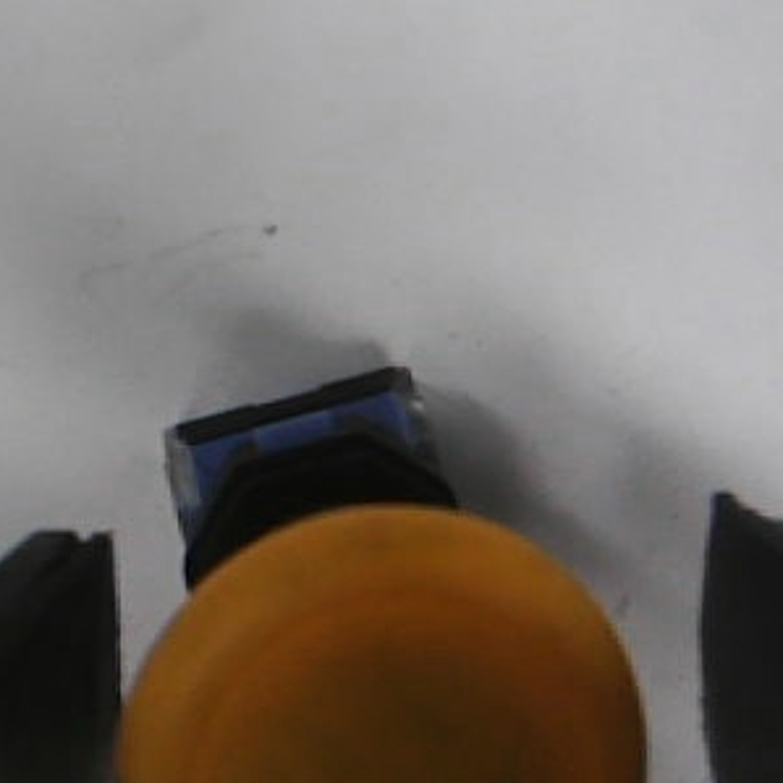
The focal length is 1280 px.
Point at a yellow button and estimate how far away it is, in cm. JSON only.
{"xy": [386, 724], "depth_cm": 8.9}
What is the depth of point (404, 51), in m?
0.162
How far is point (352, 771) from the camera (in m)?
0.089
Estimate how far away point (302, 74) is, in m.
0.160
